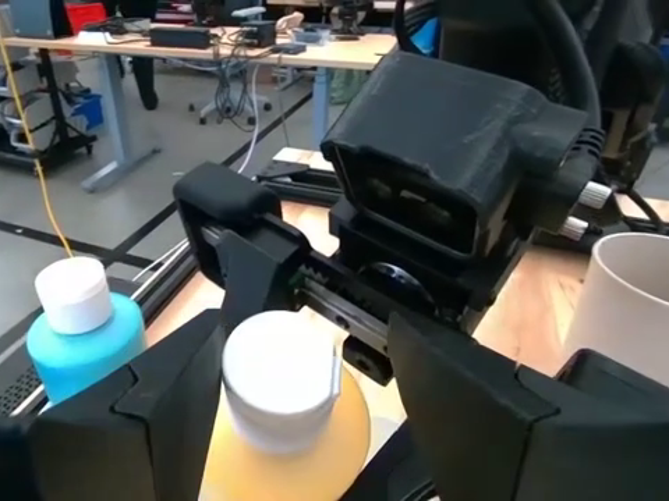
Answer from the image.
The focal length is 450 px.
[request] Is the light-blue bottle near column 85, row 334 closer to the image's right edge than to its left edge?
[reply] No.
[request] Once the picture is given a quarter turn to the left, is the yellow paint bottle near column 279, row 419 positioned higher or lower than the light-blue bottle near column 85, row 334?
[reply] Higher.
